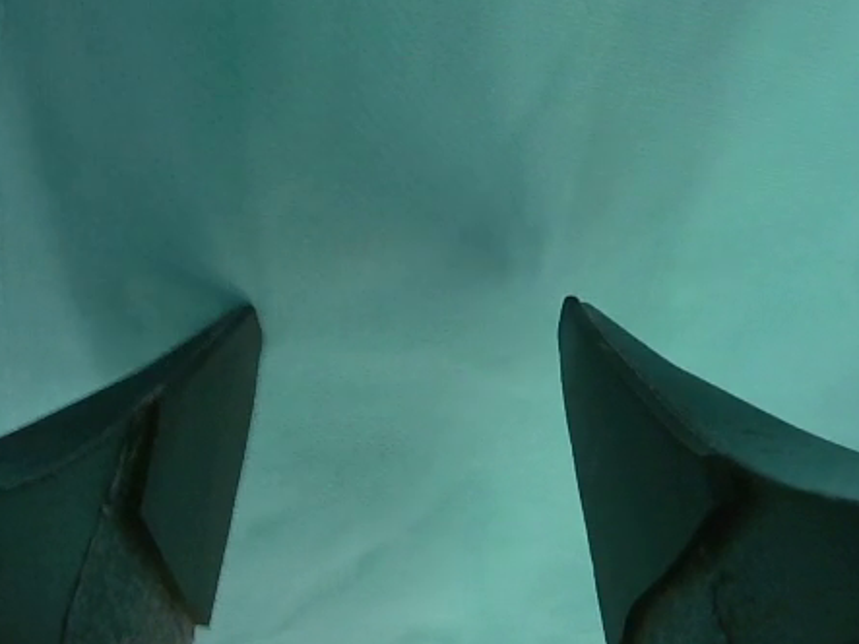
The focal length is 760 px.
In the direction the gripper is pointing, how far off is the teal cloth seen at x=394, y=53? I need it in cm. Estimated 2.2 centimetres.
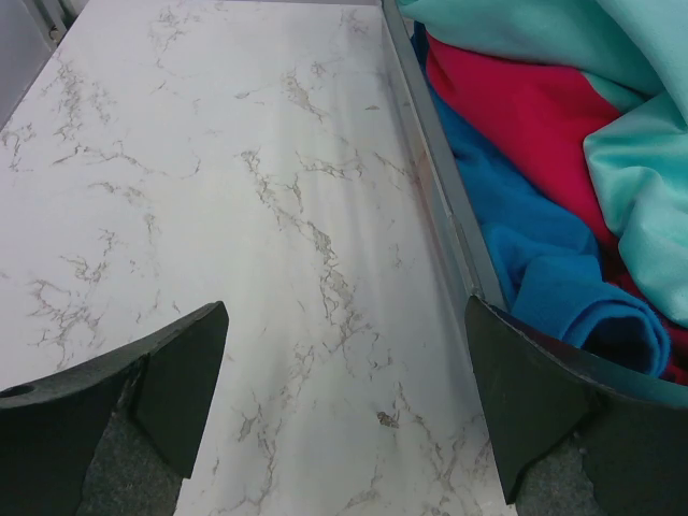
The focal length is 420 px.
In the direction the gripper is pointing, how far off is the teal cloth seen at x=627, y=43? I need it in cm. Estimated 12.0 centimetres.
